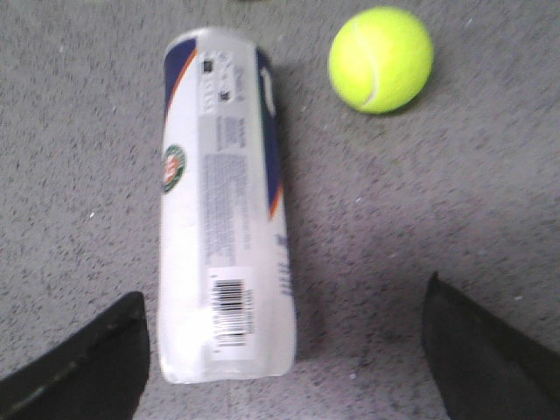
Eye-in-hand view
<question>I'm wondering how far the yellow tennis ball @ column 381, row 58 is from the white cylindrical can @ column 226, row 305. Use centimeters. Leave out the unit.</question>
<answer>17.1</answer>
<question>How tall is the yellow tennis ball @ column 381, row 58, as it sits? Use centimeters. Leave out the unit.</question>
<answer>6.3</answer>
